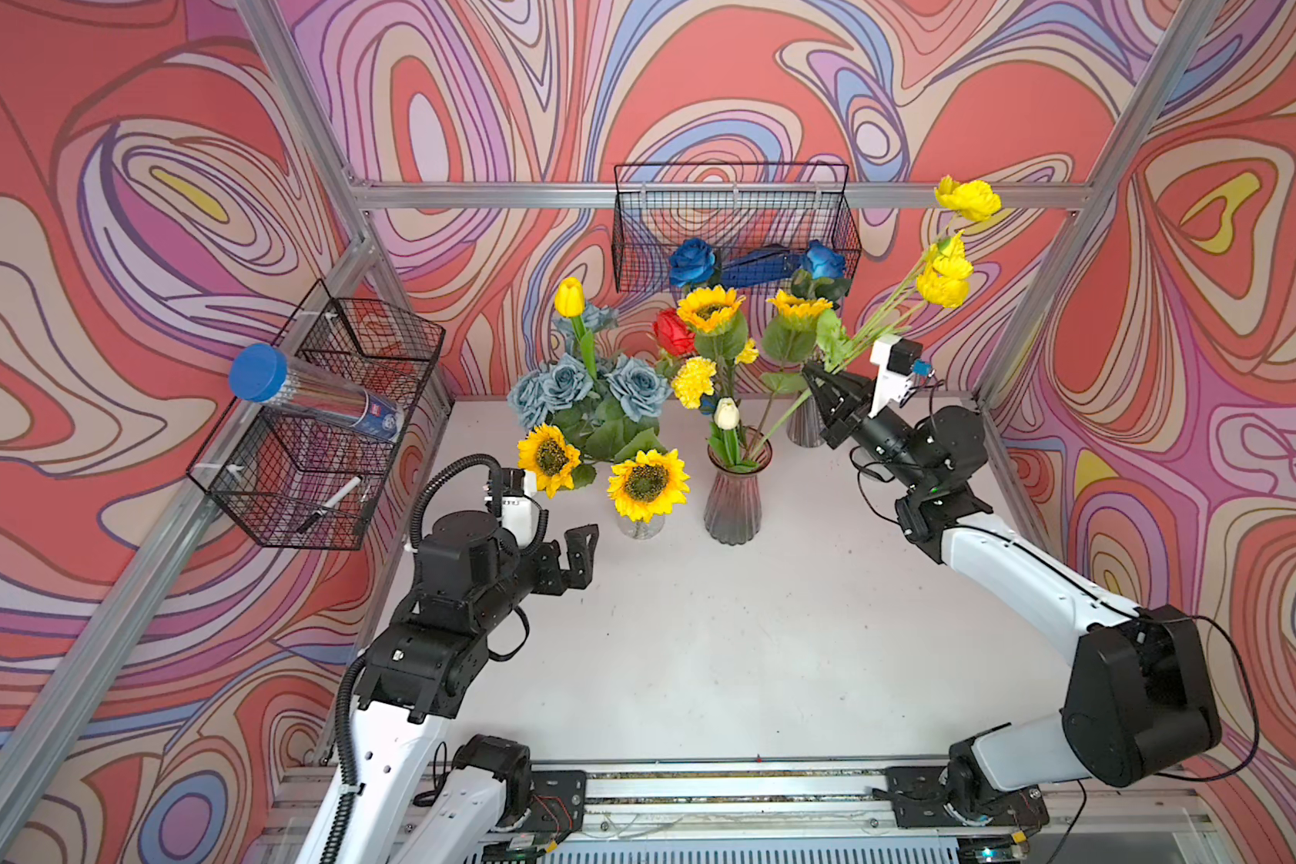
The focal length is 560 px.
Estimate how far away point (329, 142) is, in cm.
83.1
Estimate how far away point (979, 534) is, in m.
0.582
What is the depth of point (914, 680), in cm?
85.6
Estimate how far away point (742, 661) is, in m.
0.885
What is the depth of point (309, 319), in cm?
79.8
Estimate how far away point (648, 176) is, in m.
0.912
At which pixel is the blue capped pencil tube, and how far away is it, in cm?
(270, 376), 62.4 cm
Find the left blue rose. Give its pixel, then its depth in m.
(691, 262), 0.755 m
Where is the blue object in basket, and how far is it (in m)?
(771, 263), 0.917 m
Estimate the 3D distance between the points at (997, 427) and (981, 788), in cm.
80.0
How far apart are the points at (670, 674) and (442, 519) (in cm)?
47.6
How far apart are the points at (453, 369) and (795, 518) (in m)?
0.779
